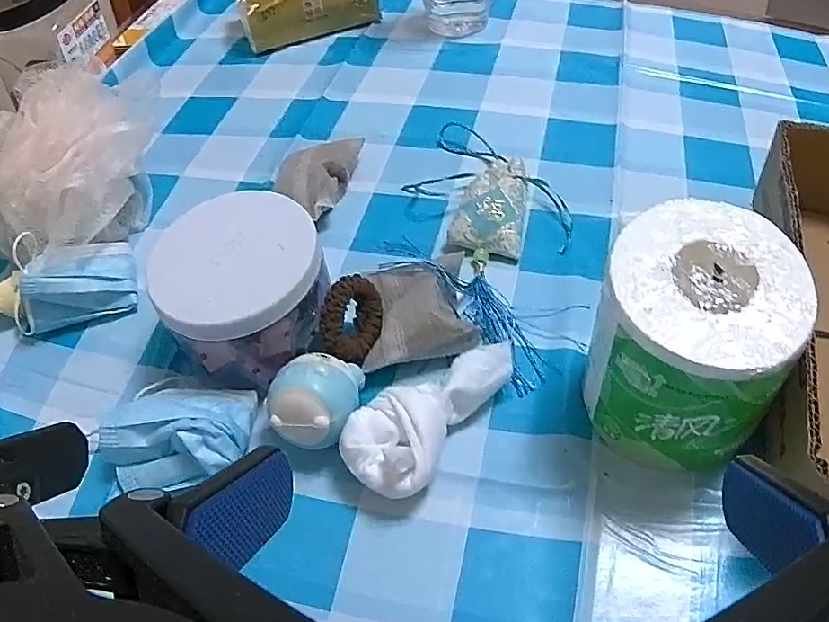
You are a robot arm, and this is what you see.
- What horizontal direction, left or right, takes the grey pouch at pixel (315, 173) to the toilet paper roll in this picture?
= right
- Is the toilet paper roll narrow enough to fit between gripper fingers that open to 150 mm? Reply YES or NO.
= YES
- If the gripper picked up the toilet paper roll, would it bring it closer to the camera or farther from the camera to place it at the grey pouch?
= farther
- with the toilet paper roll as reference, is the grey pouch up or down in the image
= up
